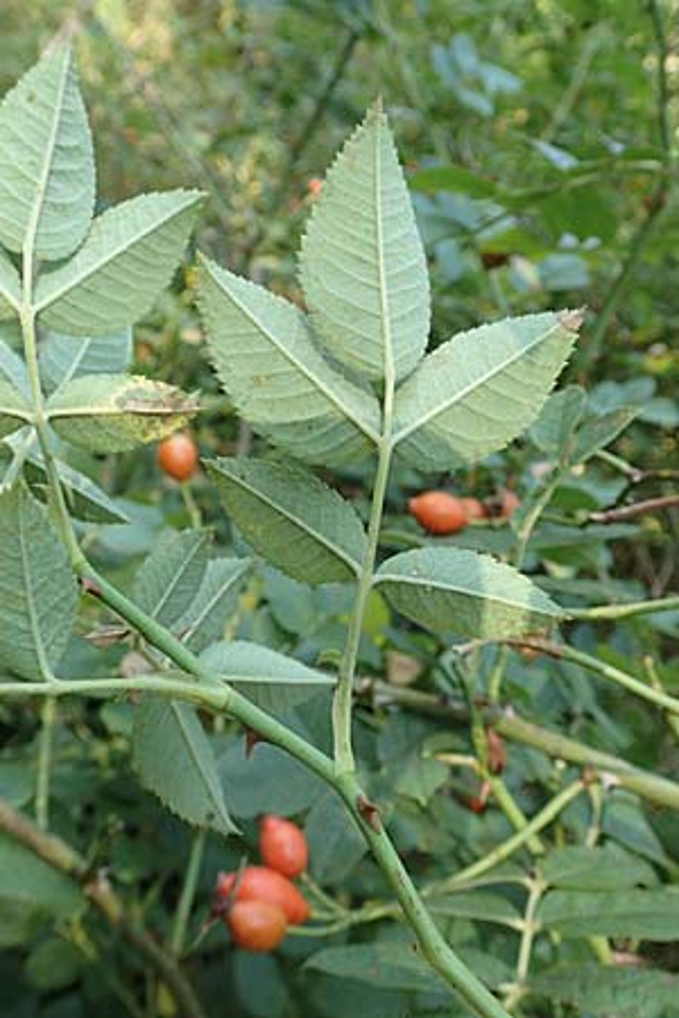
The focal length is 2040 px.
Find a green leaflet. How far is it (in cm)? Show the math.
Pixel: (367, 259)
Edges: (367, 114), (376, 378)
Size in pixels = sqrt((376 - 367)^2 + (378 - 114)^2) = 264 px
Actual size ≈ 3.4 cm
Distance = focal length * actual size / size in pixels = 2040 * 3.4 / 264 = 26.3 cm
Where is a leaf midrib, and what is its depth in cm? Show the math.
Pixel: (48, 159)
Edges: (30, 259), (69, 50)
Size in pixels = sqrt((69 - 30)^2 + (259 - 50)^2) = 213 px
Actual size ≈ 2.7 cm
Distance = focal length * actual size / size in pixels = 2040 * 2.7 / 213 = 25.9 cm
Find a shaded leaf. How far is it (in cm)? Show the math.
Pixel: (281, 372)
Edges: (200, 272), (356, 458)
Size in pixels = sqrt((356 - 200)^2 + (458 - 272)^2) = 243 px
Actual size ≈ 3.1 cm
Distance = focal length * actual size / size in pixels = 2040 * 3.1 / 243 = 26.0 cm
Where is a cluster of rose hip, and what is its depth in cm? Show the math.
Pixel: (265, 890)
Edges: (243, 949), (290, 824)
Size in pixels = sqrt((290 - 243)^2 + (949 - 824)^2) = 134 px
Actual size ≈ 2.8 cm
Distance = focal length * actual size / size in pixels = 2040 * 2.8 / 134 = 42.6 cm
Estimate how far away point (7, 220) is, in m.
0.265
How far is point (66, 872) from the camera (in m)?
0.453
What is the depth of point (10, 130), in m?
0.262
